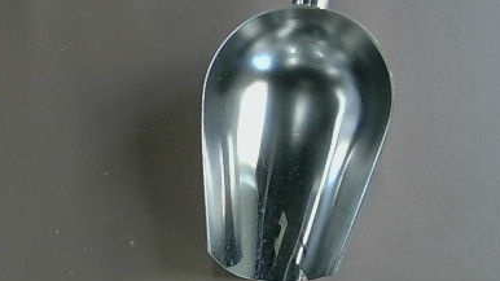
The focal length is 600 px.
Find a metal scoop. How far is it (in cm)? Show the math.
Pixel: (297, 84)
Edge pixels: (206, 78), (389, 78)
Size in the image = 389 − 206 = 183 px
Physical size ≈ 9.1 cm
Distance from the camera = focal length × physical size ÷ size in the image = 600 × 9.1 ÷ 183 = 29.8 cm
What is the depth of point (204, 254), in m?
0.338
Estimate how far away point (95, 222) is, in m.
0.341
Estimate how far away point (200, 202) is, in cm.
34.0
